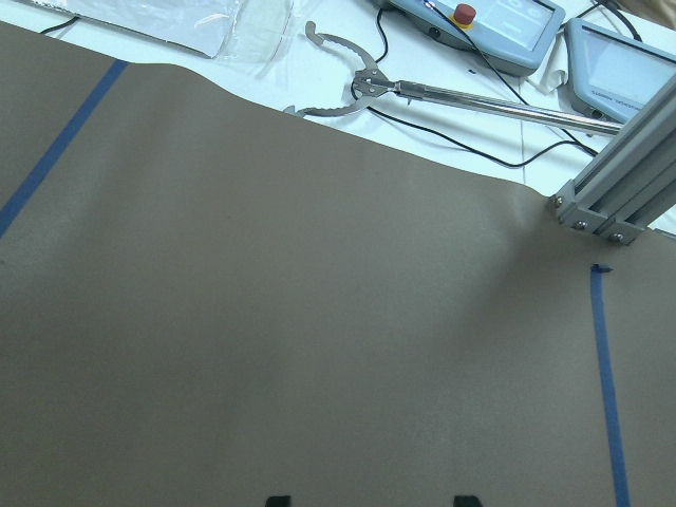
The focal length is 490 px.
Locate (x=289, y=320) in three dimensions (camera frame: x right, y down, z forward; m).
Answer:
(-0.030, 0.040, 0.306)

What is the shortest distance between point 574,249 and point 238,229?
0.891 feet

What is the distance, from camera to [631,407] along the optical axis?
0.339m

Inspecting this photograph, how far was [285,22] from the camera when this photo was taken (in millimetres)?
641

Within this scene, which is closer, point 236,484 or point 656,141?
point 236,484

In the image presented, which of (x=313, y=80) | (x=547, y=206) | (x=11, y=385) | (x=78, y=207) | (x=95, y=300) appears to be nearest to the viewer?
(x=11, y=385)

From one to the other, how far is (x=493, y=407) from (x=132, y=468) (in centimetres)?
21.2

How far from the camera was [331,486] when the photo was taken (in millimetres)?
262

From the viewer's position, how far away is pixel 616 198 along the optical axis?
0.371m

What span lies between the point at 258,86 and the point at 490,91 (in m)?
0.325

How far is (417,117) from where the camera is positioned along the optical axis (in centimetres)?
61.0

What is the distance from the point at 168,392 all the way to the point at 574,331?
0.282 m

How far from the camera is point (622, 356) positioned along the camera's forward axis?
1.181ft

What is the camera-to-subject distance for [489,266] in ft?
1.219

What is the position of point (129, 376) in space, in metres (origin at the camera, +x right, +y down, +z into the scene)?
(-0.113, 0.065, 0.264)

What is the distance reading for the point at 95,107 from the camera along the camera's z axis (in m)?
0.354

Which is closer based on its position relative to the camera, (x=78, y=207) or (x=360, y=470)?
(x=360, y=470)

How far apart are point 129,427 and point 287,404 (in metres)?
0.083

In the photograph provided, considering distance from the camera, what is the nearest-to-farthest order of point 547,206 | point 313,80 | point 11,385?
point 11,385
point 547,206
point 313,80

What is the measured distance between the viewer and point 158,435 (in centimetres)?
25.3

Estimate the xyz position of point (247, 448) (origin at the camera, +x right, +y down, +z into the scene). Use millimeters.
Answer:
(-48, 102, 261)

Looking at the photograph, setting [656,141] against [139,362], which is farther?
[656,141]

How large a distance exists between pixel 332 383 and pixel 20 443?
16.0 centimetres
